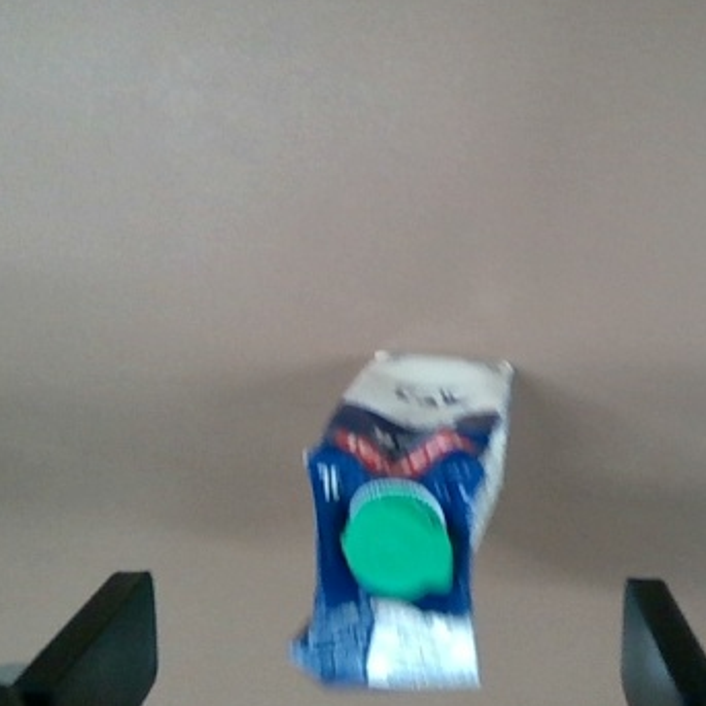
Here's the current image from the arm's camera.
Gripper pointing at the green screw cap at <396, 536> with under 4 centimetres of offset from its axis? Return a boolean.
True
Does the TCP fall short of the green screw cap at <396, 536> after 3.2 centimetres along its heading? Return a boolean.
True
